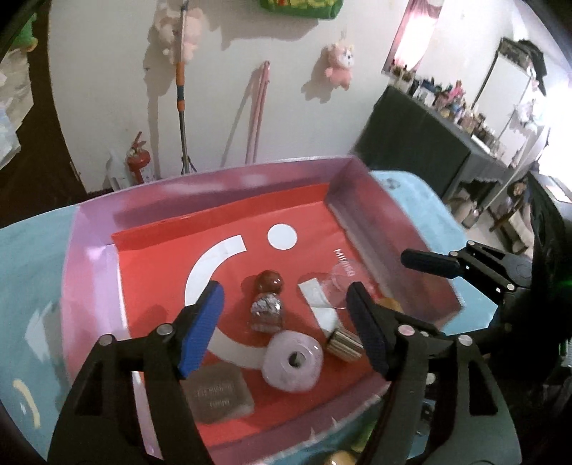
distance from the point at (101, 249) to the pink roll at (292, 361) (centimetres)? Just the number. 21.3
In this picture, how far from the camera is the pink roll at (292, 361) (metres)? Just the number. 0.145
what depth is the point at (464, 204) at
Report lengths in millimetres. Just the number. 1490
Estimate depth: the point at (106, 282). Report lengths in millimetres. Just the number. 157
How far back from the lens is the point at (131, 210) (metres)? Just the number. 0.171
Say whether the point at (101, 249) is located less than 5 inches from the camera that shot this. no
